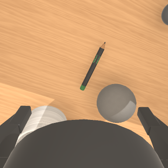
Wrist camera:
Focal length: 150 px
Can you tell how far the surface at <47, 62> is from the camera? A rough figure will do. 293 mm
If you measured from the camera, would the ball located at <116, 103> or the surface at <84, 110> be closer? The ball located at <116, 103>
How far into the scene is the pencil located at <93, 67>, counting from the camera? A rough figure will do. 293 mm
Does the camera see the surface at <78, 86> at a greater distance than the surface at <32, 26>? Yes
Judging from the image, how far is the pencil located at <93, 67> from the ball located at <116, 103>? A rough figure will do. 84 mm
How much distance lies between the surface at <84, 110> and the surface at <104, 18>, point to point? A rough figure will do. 189 mm
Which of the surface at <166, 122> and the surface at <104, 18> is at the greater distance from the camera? The surface at <166, 122>
